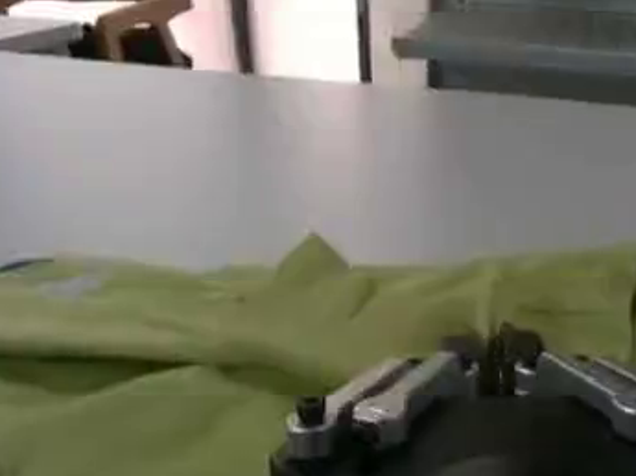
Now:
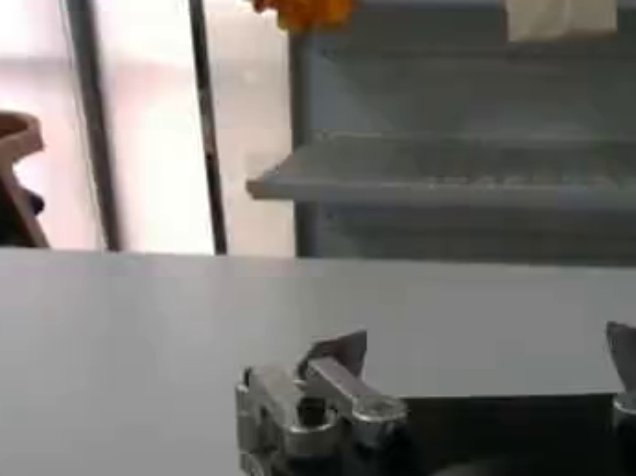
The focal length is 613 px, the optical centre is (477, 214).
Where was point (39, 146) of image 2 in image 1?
[190, 5]
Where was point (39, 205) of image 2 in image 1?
[189, 61]
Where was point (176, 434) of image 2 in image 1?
[400, 220]
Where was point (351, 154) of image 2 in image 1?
[489, 19]
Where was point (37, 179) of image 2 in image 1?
[184, 40]
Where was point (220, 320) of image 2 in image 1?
[413, 136]
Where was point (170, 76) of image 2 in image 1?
out of view
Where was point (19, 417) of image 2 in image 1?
[255, 195]
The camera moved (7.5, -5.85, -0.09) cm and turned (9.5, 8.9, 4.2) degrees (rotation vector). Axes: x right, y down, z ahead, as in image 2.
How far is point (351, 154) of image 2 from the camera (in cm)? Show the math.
In image 1: (489, 19)
Lens distortion: small
With the camera's turn undone = (489, 19) rotated by (-9.5, -8.9, -4.2) degrees = (384, 128)
Shift in x = 384 - 351 = 33 px
Pixels from centre = 384 - 477 = -93 px
Depth = (focal length * move right - pixels from centre * move ahead) / shift = (613 * 7.5 - (-93) * (-0.09)) / 33 = (4597.5 - 8.37) / 33 = 4589.13 / 33 = 139.1 cm
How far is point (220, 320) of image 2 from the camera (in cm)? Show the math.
In image 1: (413, 136)
Lens distortion: small
With the camera's turn undone = (413, 136) rotated by (-9.5, -8.9, -4.2) degrees = (313, 246)
Shift in x = 313 - 220 = 93 px
Pixels from centre = 313 - 477 = -164 px
Depth = (focal length * move right - pixels from centre * move ahead) / shift = (613 * 7.5 - (-164) * (-0.09)) / 93 = (4597.5 - 14.76) / 93 = 4582.74 / 93 = 49.3 cm
